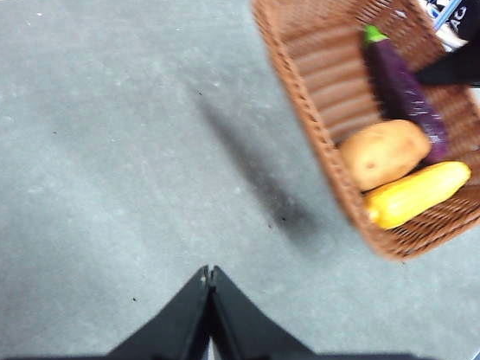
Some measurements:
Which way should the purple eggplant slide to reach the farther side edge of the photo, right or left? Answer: left
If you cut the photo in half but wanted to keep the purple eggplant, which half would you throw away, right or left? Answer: left
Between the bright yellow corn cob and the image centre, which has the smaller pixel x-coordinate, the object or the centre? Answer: the centre
